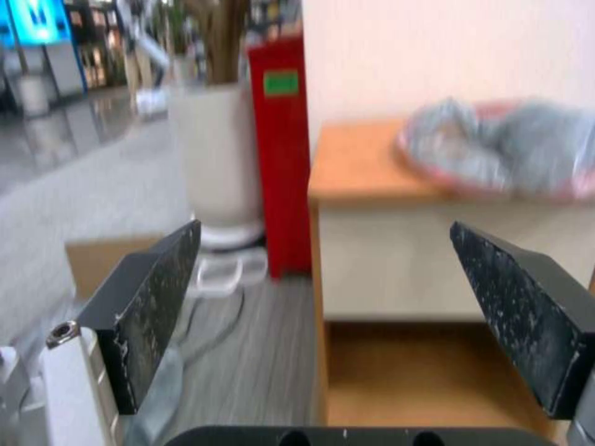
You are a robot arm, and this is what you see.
In this image, the depth of the garbage bag located at (502,145) is roughly 40.1 centimeters.
Given pixel (98,138) and the counter located at (353,161), the farther one from the lens is pixel (98,138).
From the viewpoint of this photo, pixel (455,378) is 62.3 centimeters away.
